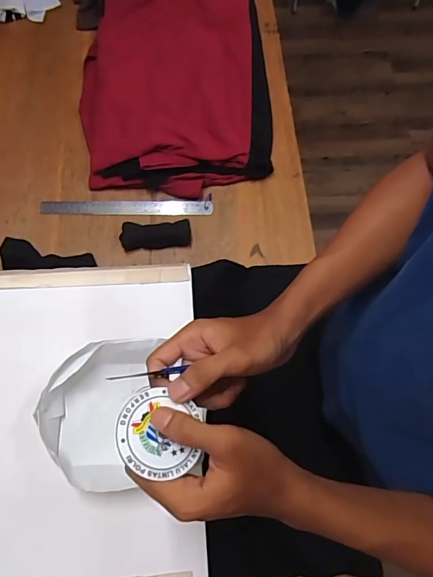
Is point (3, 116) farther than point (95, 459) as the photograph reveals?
Yes

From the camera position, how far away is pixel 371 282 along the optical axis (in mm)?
429

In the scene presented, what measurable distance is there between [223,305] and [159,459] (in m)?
0.398

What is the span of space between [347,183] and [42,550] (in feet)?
5.402

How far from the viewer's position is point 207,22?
0.928 m

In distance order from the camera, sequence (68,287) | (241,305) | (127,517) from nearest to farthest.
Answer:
(127,517) < (68,287) < (241,305)

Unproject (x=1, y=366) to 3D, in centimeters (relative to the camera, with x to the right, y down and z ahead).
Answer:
(-28.0, 10.1, 55.5)

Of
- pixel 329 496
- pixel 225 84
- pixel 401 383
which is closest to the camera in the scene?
pixel 329 496

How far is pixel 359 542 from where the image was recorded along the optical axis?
1.066ft

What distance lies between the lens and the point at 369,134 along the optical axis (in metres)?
1.869

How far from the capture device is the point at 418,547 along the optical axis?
0.325 m

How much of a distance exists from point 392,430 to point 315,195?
1.428 m

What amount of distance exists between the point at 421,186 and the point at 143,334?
1.243 feet

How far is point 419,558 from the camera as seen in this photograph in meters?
0.324

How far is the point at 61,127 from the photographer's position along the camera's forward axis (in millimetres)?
872

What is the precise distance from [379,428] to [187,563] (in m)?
0.270

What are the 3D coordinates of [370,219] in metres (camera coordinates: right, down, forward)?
(0.152, -0.068, 0.420)

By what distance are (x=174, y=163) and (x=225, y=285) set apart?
260 millimetres

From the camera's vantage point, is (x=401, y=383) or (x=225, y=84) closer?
(x=401, y=383)

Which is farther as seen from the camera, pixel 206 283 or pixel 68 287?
pixel 206 283

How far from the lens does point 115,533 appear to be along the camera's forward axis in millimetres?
496

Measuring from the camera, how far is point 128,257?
78.8 cm

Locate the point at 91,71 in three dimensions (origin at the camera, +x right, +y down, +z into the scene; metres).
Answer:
(-0.258, -0.449, 0.873)
